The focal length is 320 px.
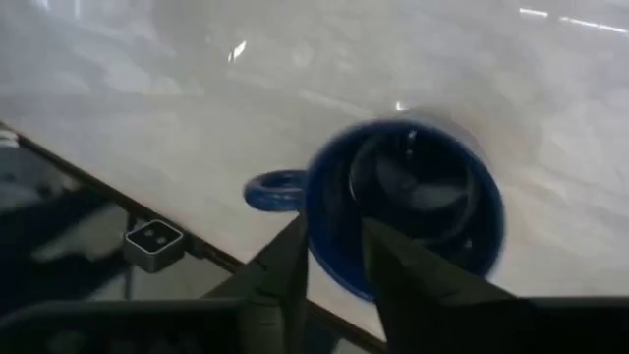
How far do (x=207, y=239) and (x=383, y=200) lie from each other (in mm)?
197

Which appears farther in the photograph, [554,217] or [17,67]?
[17,67]

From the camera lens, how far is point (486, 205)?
20.0 centimetres

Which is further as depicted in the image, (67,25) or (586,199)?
(67,25)

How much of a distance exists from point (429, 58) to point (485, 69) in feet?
0.113

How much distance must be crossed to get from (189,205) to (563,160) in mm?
320

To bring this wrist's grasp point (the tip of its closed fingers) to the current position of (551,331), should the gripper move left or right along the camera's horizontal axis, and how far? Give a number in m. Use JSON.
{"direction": "right", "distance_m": 0.017}

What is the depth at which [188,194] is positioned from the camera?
0.330 meters

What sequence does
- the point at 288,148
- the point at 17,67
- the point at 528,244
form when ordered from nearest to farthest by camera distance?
the point at 528,244 → the point at 288,148 → the point at 17,67

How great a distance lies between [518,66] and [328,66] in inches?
4.80

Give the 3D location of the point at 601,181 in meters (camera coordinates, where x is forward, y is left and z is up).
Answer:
(0.194, -0.177, -0.003)

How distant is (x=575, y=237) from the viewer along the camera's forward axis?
20.4 cm

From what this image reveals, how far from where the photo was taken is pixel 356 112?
234 millimetres

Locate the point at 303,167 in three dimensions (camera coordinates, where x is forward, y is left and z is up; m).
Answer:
(0.264, 0.008, 0.008)

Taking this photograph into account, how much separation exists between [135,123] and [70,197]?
180 mm

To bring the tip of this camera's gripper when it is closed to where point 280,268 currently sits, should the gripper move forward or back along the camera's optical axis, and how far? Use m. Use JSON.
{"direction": "back", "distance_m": 0.040}

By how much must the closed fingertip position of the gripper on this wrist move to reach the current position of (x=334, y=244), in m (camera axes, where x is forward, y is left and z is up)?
(0.090, -0.003, -0.024)

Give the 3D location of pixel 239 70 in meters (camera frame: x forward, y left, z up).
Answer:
(0.266, 0.062, 0.089)

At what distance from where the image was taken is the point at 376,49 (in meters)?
0.218

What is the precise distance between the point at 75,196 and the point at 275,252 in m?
0.456

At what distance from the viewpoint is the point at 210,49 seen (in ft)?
0.894

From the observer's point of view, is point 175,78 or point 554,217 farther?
point 175,78

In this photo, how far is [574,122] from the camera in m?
0.192

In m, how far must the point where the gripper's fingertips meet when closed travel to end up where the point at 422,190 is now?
0.129

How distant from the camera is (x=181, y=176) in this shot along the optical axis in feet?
1.075

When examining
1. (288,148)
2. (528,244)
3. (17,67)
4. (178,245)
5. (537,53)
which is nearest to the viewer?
(537,53)

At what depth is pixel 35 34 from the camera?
1.216 ft
